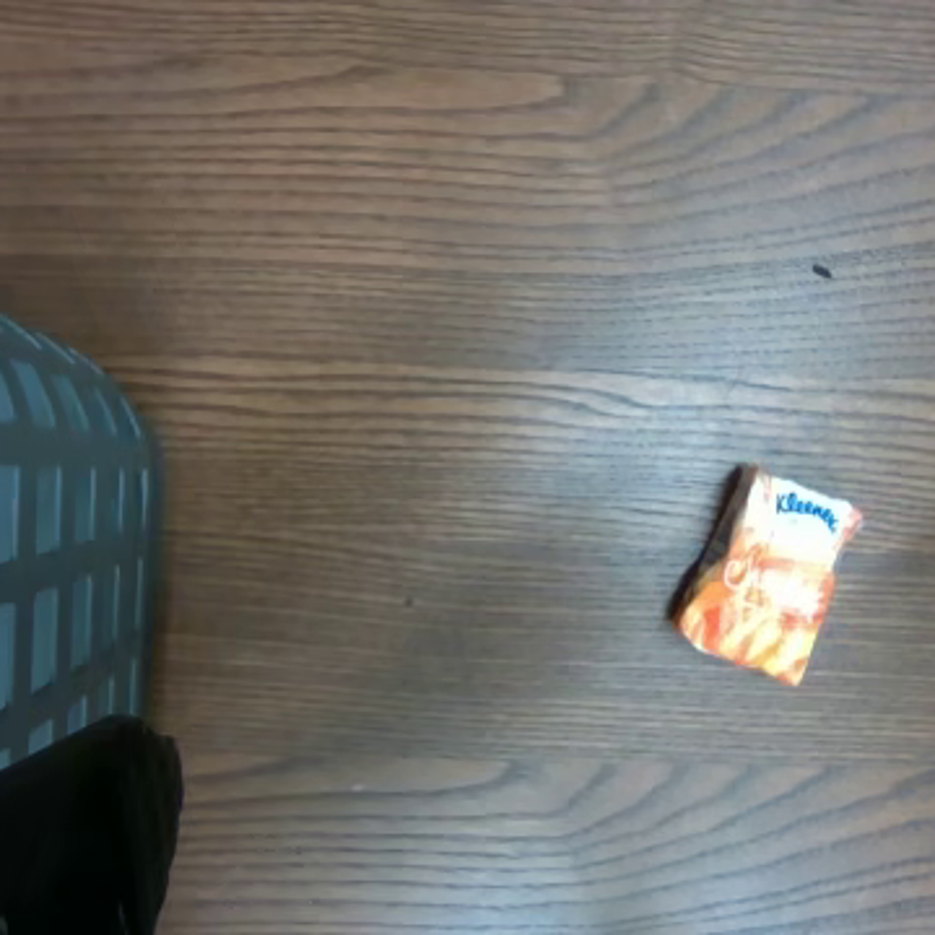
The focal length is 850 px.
The approach-axis offset between the TCP and the small orange tissue pack is 0.201m.
Measured against the claw, the small orange tissue pack lies right.
